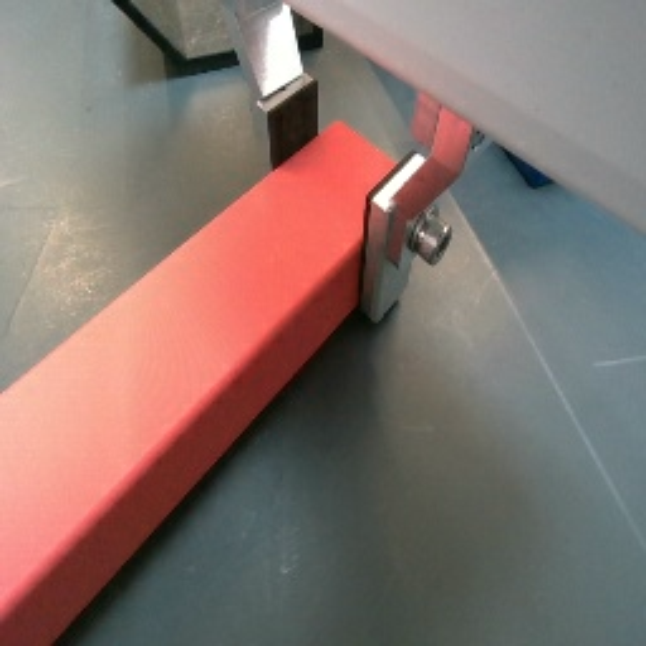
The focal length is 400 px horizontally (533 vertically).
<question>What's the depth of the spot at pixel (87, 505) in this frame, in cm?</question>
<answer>9.4 cm from the camera.</answer>
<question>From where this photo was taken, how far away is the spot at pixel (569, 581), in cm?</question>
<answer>It's 10.5 cm away.</answer>
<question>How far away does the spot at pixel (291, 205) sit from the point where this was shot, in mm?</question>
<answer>I'd estimate 138 mm.</answer>
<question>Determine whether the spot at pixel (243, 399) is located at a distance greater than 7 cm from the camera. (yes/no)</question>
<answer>Yes.</answer>
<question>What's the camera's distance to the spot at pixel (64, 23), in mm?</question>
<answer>Its depth is about 239 mm.</answer>
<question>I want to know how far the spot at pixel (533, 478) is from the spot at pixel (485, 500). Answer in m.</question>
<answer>The distance is about 0.016 m.</answer>
